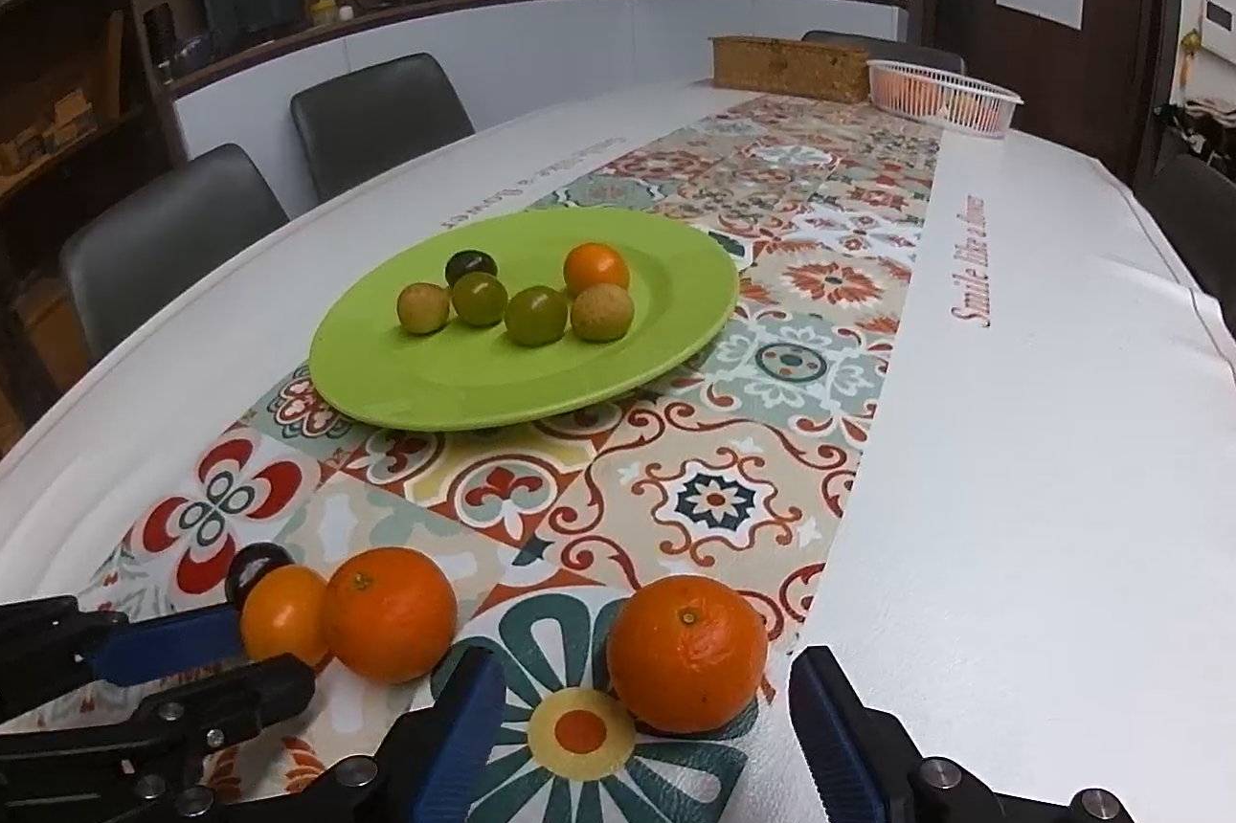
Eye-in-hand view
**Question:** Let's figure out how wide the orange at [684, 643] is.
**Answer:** Roughly 3.8 cm

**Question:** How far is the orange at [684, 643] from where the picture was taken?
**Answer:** Roughly 13.1 cm

